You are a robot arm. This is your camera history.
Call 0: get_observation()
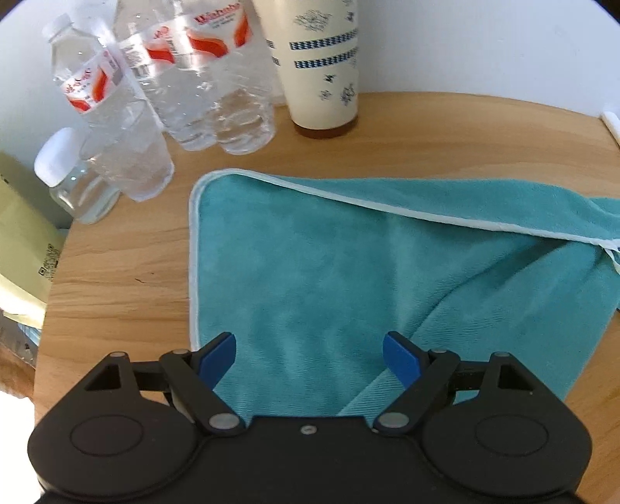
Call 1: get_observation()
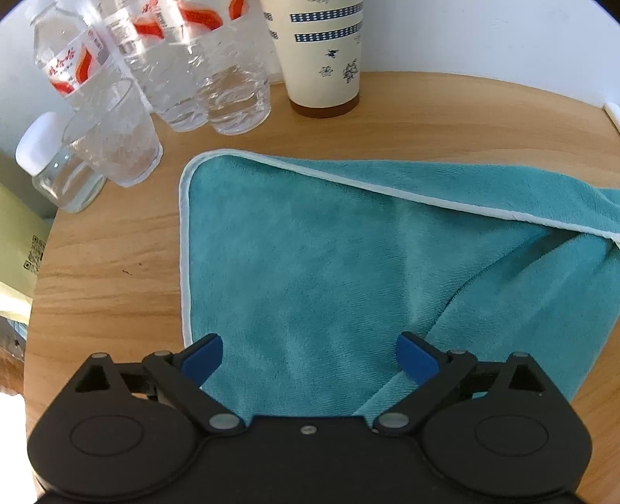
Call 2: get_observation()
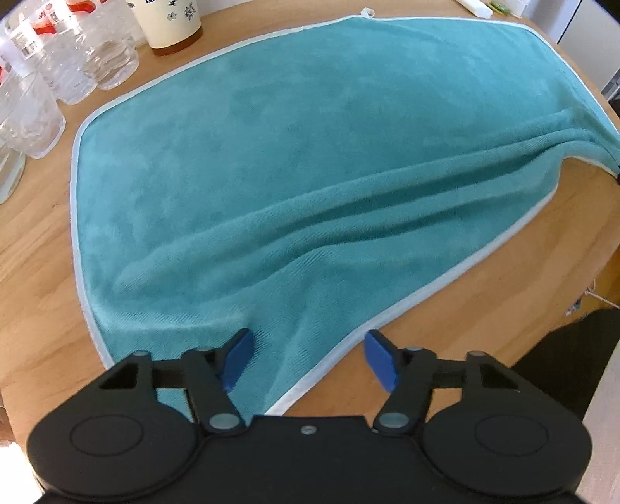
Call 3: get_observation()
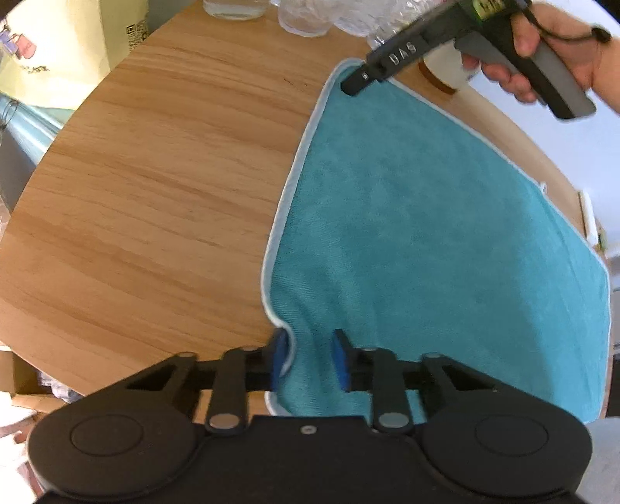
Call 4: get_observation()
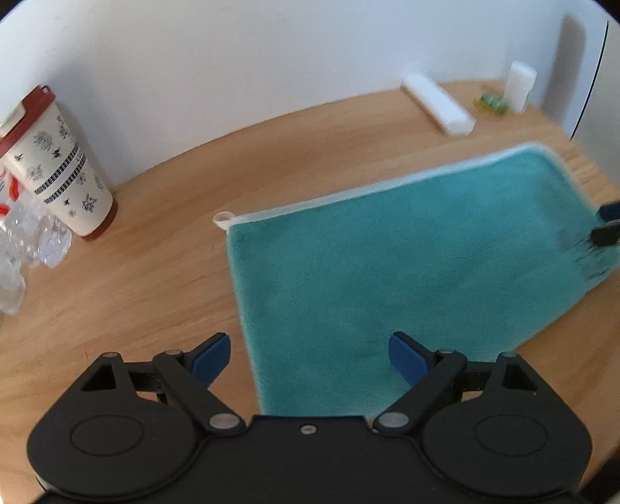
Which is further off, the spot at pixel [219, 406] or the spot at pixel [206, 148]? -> spot at pixel [206, 148]
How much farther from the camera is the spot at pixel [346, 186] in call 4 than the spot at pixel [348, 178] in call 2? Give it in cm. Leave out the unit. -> 5.8
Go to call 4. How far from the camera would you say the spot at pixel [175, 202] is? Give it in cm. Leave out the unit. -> 26.6
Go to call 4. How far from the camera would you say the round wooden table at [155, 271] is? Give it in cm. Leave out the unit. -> 22.7
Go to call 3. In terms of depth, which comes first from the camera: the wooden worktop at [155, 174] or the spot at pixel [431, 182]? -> wooden worktop at [155, 174]
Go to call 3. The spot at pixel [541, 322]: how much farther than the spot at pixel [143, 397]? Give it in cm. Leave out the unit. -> 19.9
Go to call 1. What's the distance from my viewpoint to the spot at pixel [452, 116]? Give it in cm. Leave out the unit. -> 21.4
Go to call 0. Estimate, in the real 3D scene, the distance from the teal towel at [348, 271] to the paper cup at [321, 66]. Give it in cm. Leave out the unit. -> 15.3
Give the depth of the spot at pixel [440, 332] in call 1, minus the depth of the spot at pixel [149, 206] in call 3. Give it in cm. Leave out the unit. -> -2.4
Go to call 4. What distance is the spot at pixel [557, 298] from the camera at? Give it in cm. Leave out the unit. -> 16.1
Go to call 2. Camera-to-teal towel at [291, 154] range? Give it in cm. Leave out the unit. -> 19.4
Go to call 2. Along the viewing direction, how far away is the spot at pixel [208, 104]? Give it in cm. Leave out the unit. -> 21.6
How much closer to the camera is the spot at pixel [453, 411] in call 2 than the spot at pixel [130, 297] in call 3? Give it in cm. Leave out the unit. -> 9.6
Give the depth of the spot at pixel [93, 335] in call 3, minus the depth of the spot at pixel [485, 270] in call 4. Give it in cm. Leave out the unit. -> -4.1
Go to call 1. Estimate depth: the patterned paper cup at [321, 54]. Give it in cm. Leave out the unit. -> 16.7
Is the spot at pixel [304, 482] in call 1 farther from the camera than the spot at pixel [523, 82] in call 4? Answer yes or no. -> No.
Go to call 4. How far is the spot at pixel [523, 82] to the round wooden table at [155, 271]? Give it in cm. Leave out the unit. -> 49.0
